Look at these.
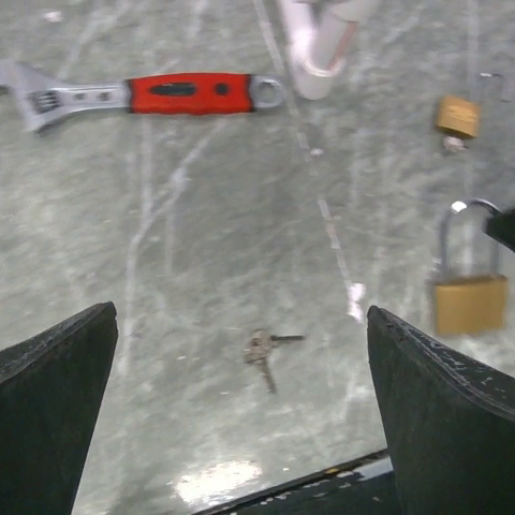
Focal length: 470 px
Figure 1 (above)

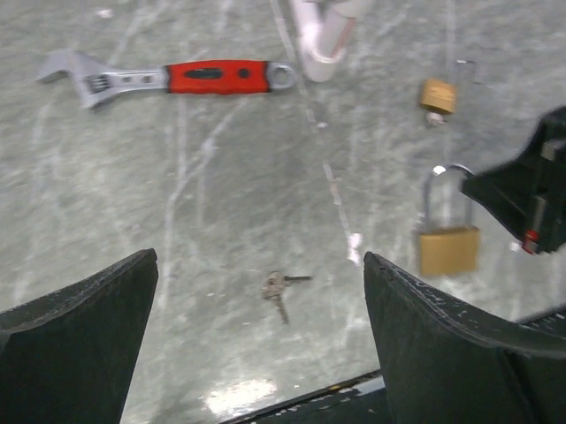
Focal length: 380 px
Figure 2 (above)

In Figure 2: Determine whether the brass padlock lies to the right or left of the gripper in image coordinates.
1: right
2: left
1
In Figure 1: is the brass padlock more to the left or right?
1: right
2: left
1
